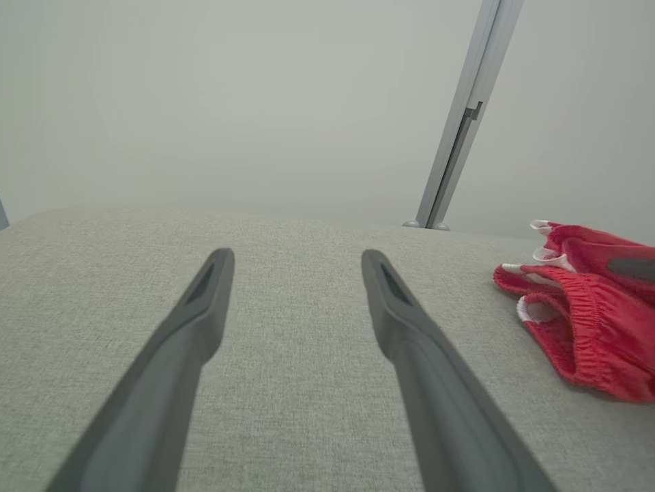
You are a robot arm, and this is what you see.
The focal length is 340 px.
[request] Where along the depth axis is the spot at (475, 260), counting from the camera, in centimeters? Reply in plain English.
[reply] The z-distance from the camera to the spot at (475, 260) is 38.4 cm.
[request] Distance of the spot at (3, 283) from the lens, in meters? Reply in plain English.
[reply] From the viewpoint of this photo, the spot at (3, 283) is 0.258 m away.
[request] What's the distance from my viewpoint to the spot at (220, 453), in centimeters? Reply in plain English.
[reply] The spot at (220, 453) appears at a camera distance of 17.4 cm.
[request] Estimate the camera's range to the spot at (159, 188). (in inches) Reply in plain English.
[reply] The z-distance from the camera to the spot at (159, 188) is 27.1 in.
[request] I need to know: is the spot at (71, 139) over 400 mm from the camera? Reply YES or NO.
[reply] YES.
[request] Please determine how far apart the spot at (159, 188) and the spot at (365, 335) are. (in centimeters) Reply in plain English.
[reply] The Euclidean distance from the spot at (159, 188) to the spot at (365, 335) measures 61.2 cm.
